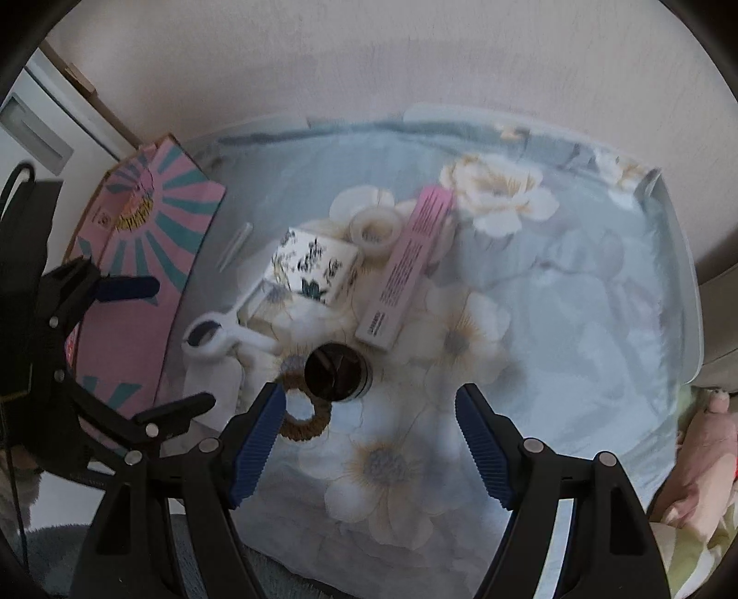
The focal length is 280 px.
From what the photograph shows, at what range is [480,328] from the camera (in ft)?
0.564

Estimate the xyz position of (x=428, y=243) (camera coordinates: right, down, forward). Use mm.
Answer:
(45, -48, 193)

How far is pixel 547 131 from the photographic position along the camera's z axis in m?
0.173

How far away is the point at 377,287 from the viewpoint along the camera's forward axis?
0.189 metres

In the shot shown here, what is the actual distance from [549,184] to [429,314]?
16.3cm

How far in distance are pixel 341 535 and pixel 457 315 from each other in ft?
0.562

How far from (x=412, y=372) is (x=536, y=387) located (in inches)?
3.35

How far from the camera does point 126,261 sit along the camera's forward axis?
165 millimetres

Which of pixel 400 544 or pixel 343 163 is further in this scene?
pixel 343 163

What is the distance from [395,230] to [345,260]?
0.047 meters

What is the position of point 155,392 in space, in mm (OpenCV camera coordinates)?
(-189, 73, 197)

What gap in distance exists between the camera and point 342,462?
0.162 meters

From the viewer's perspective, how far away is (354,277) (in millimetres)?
195

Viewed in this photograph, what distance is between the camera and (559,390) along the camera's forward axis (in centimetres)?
15.4

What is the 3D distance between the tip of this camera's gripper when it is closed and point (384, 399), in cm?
4.5

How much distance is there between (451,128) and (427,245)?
12.2cm

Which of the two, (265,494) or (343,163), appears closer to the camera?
(265,494)

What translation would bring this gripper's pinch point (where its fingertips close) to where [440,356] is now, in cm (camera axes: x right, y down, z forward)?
(4.6, -0.8, 4.3)

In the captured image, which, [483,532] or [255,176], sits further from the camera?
[255,176]

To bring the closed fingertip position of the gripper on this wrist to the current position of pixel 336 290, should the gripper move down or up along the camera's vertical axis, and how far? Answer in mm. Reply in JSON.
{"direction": "up", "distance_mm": 51}

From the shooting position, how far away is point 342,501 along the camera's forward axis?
0.511 feet

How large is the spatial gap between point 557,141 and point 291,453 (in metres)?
0.334

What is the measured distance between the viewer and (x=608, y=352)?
15.3cm

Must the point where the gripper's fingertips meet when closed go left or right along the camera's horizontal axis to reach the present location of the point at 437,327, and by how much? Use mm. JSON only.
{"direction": "right", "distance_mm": 45}

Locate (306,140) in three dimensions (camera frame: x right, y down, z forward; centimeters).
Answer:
(-6.0, -17.5, 24.9)
